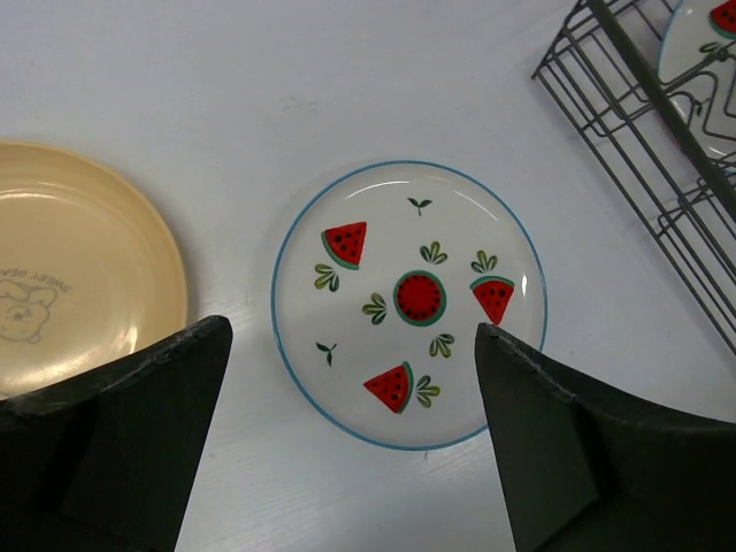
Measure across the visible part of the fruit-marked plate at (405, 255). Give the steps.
Real size ≈ 20.7 cm
Edges: (326, 416), (484, 187)
Size in pixels = √((484 − 326)² + (416 − 187)²) = 278 px
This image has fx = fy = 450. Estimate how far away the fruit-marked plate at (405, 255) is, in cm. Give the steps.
Distance from the camera = focal length × real size / size in pixels = 450 × 20.7 / 278 = 33.5 cm
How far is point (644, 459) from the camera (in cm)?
5.8
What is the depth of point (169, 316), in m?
0.286
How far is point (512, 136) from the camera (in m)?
0.374
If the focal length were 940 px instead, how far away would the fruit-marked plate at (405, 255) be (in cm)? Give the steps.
Distance from the camera = focal length × real size / size in pixels = 940 × 20.7 / 278 = 70.0 cm
